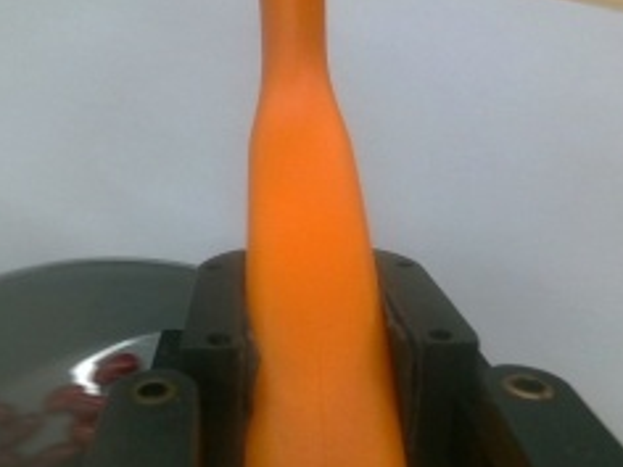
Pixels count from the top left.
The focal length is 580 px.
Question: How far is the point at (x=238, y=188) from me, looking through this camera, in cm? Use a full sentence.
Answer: Measured from the camera, the point at (x=238, y=188) is 25.6 cm away.

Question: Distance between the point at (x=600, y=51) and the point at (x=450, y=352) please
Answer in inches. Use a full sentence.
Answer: A straight line from the point at (x=600, y=51) to the point at (x=450, y=352) would be 11.9 in long.

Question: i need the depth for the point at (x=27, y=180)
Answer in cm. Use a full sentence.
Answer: In camera coordinates, the point at (x=27, y=180) has a depth of 26.2 cm.

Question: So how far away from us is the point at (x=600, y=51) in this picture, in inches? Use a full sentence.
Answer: From the lens, the point at (x=600, y=51) is about 12.7 in away.

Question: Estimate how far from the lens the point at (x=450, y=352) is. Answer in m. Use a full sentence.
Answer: The range from the camera to the point at (x=450, y=352) is 0.074 m.

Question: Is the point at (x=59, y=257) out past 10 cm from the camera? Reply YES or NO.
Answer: YES.

